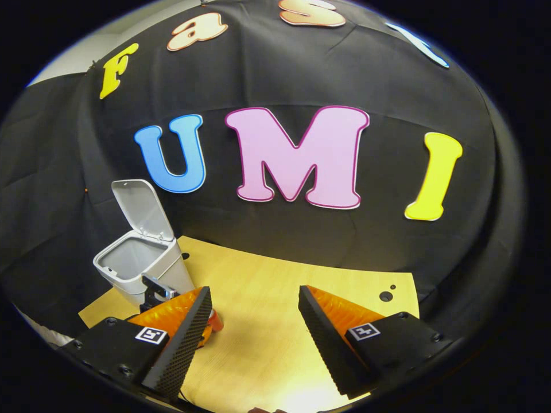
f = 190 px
(1) In this image, which is closer: the point at column 344, row 202 or the point at column 341, row 101?
Solution: point at column 341, row 101
(2) Does the point at column 372, row 174 fall at a range of less than 200mm from the camera? (Y/N)
Solution: N
(3) What distance is the point at column 283, row 111 from the camera at? Report lengths in millimetres. Just the number.
Solution: 400
(4) Guess how far the point at column 275, row 155 is from the lens. Report lengths in millimetres. Just the number.
Solution: 468
